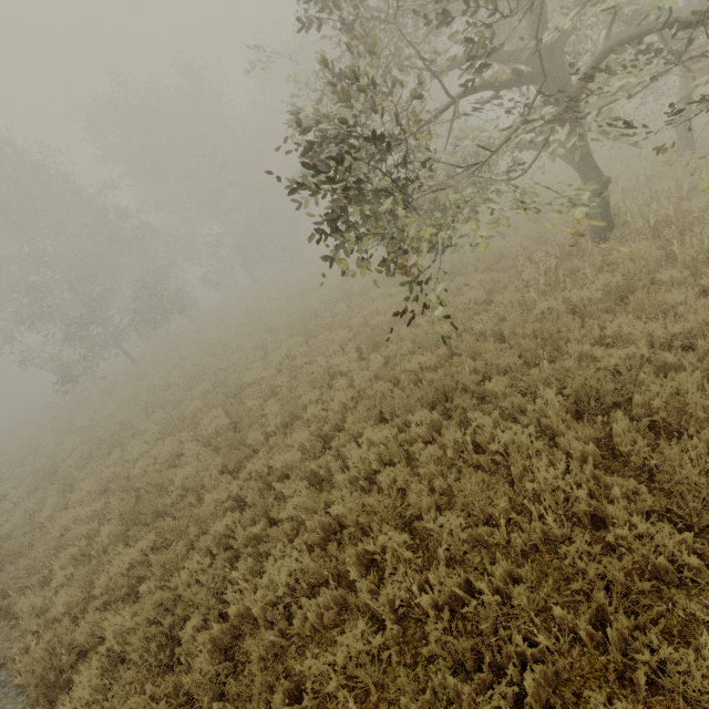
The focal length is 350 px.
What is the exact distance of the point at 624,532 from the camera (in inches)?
125

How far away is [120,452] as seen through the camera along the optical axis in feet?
37.7

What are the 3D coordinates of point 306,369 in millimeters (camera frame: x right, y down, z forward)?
(-1425, 442, 10484)

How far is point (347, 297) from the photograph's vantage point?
1520 centimetres

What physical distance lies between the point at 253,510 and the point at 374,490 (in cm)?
231

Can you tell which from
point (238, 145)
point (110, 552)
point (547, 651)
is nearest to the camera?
point (547, 651)

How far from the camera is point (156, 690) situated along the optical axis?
3.84 metres

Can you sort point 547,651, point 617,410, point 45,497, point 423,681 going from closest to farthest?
point 547,651
point 423,681
point 617,410
point 45,497

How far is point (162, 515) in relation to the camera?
7.25m

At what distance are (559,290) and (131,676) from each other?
30.9 feet

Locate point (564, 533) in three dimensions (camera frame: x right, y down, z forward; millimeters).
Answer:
(2201, 1876, 3717)

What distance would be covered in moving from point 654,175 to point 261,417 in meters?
12.8

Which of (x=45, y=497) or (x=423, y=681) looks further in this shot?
(x=45, y=497)

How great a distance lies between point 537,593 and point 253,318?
20.7 metres

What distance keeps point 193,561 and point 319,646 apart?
8.09ft

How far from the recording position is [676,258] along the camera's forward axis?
7035mm

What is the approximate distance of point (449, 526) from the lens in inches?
160

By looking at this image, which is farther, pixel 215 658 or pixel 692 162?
pixel 692 162

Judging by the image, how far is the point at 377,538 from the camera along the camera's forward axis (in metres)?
4.53

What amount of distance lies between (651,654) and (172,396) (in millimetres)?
15723

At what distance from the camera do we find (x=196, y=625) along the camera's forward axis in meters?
4.69

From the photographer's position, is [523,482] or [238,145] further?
[238,145]
